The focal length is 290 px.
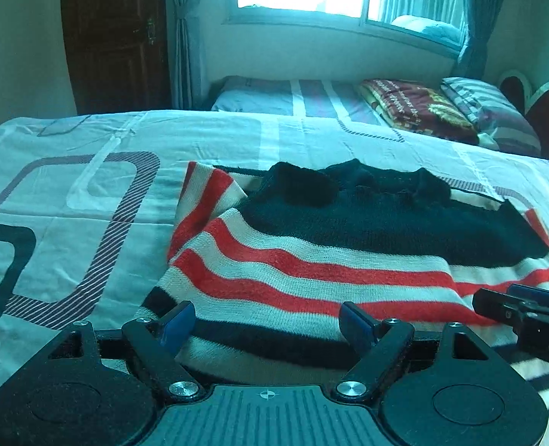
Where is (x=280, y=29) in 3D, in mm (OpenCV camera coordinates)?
(41, -1190, 1440)

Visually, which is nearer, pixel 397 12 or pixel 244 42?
pixel 244 42

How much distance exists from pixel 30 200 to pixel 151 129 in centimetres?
22.0

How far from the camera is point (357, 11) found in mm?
1425

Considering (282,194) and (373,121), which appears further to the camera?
(373,121)

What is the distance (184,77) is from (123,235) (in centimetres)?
153.7

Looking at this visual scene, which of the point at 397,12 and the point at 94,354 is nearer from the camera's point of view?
the point at 94,354

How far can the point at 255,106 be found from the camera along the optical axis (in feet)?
3.950

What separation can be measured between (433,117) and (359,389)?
1356 mm

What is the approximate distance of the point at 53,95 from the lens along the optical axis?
1420mm

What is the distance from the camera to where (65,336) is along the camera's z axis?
0.073 m

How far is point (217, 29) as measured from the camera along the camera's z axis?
141.4 centimetres

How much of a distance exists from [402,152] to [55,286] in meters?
0.469

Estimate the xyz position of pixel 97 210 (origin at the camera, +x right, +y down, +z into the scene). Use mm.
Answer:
(-197, -16, 271)

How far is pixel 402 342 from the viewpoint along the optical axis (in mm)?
81

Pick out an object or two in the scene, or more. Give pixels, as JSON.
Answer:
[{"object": "striped sweater", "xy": [306, 264]}]

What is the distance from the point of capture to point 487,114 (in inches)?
43.31

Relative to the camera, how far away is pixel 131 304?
0.650 feet
